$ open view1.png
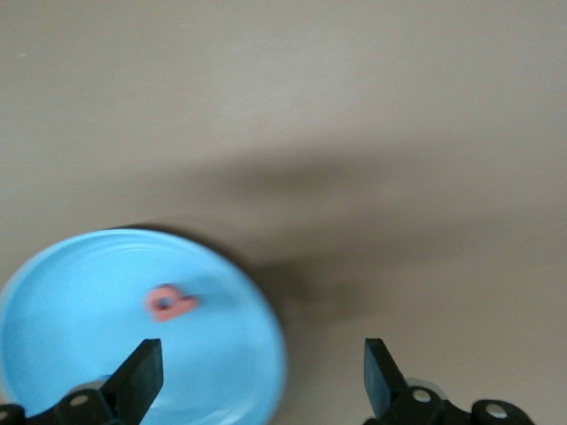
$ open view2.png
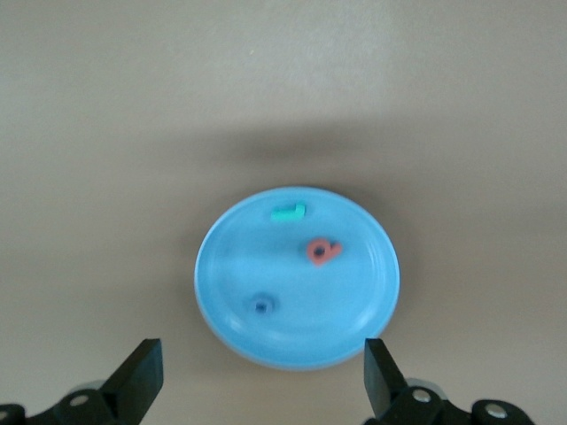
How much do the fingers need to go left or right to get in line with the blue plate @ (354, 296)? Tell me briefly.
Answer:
Close to 8.1 centimetres to the right.
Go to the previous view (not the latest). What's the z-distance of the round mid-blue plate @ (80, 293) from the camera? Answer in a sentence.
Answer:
The round mid-blue plate @ (80, 293) sits about 24.4 centimetres away.
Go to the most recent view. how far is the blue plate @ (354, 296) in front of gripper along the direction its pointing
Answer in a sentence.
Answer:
That'd be 18.9 centimetres.
